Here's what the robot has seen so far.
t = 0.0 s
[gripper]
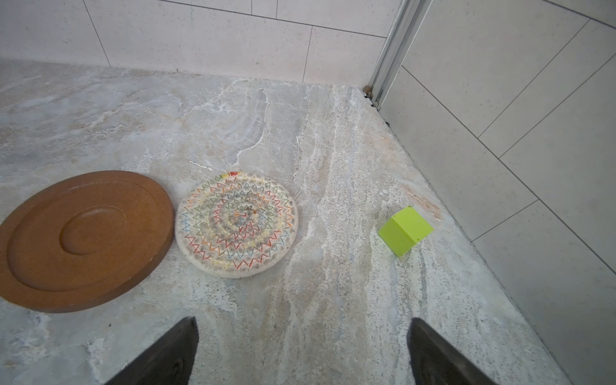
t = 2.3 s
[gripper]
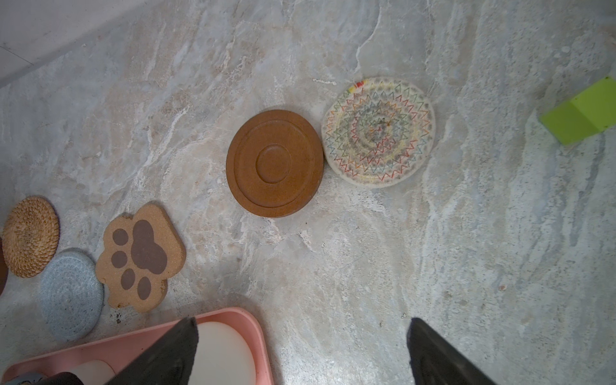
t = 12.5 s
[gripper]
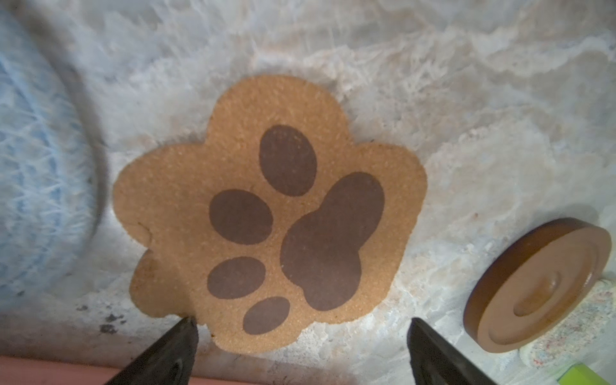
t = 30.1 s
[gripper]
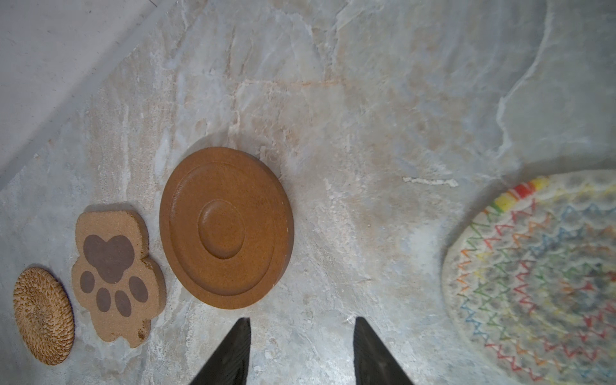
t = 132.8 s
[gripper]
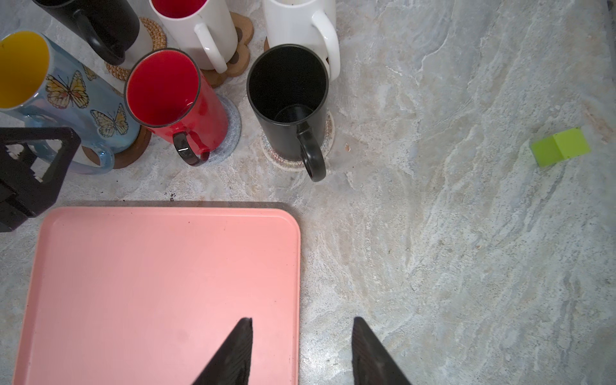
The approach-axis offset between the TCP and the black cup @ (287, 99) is 259 millimetres.
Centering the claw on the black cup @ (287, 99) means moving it 9 millimetres left and 77 millimetres up.
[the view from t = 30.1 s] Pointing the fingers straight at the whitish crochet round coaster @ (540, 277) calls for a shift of 124 millimetres right and 9 millimetres up.
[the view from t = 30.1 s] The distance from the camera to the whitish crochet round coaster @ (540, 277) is 109 millimetres.
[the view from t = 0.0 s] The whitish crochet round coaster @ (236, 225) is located 120 millimetres from the end effector's fingertips.
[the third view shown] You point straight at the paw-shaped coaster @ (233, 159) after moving 21 millimetres left and 68 millimetres up.
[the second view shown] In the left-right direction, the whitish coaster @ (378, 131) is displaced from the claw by 85 millimetres right.
